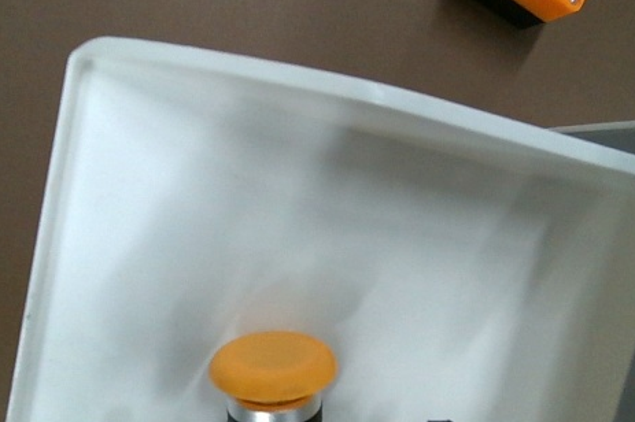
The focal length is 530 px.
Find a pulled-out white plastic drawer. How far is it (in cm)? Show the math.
Pixel: (55, 318)
Endpoints: (29, 287), (620, 390)
Apparent size = sqrt((620 - 29)^2 + (390 - 287)^2) = 600 px
True size: about 17.5 cm
Depth = focal length * true size / apparent size = 530 * 17.5 / 600 = 15.5 cm
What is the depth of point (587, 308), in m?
0.17
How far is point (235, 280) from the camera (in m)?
0.17
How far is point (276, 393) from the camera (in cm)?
15.4
